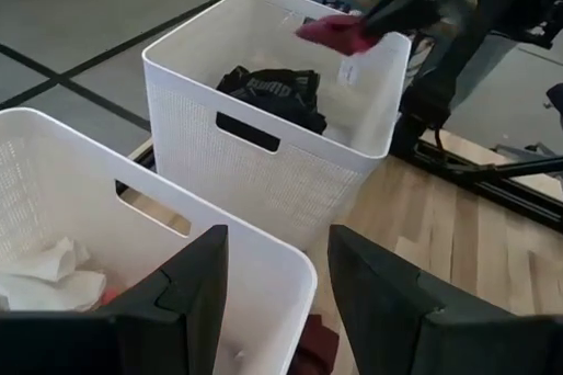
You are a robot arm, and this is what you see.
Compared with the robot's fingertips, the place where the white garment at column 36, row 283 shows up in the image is lower.
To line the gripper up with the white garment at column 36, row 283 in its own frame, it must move 0.135 m down.
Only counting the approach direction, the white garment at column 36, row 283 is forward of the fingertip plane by 0.162 m.
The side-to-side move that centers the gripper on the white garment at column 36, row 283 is 0.198 m left.
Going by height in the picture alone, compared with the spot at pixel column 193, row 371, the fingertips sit higher.
